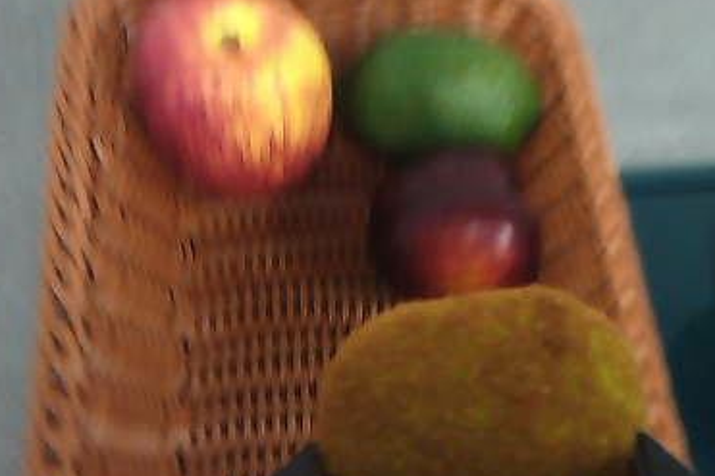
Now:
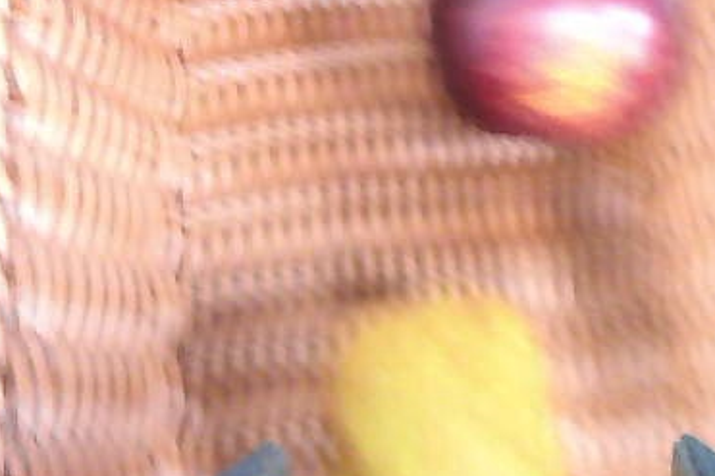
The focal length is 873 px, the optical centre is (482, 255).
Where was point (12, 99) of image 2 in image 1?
[89, 280]
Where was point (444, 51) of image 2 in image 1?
[377, 247]
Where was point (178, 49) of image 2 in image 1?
[191, 239]
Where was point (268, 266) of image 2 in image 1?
[248, 394]
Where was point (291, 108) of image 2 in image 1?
[269, 281]
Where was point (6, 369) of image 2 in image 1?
[78, 462]
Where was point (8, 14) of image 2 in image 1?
[88, 221]
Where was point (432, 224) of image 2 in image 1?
hidden
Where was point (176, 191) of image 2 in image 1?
[184, 340]
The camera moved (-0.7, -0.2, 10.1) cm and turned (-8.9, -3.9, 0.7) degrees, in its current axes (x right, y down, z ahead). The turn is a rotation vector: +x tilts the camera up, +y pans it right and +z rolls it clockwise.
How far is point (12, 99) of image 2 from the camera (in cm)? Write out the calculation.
In image 1: (89, 280)
Lens distortion: small
Without the rotation = (89, 280) rotated by (8.9, 3.9, -0.7) degrees = (156, 149)
Disparity in x = 156 - 12 = 144 px
Pixels from centre = 156 - 482 = -326 px
Depth = (focal length * move right - pixels from centre * move ahead) / disparity = (873 * (-0.7) - (-326) * 10.1) / 144 = (-611.1 - (-3292.6)) / 144 = 2681.5 / 144 = 18.6 cm
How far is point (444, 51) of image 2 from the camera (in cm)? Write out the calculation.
In image 1: (377, 247)
Lens distortion: small
Without the rotation = (377, 247) rotated by (8.9, 3.9, -0.7) degrees = (435, 111)
Disparity in y = 111 - 51 = 60 px
Pixels from centre = 111 - 255 = -144 px
Depth = (focal length * move down - pixels from centre * move ahead) / disparity = (873 * (-0.2) - (-144) * 10.1) / 60 = (-174.6 - (-1454.4)) / 60 = 1279.8 / 60 = 21.3 cm
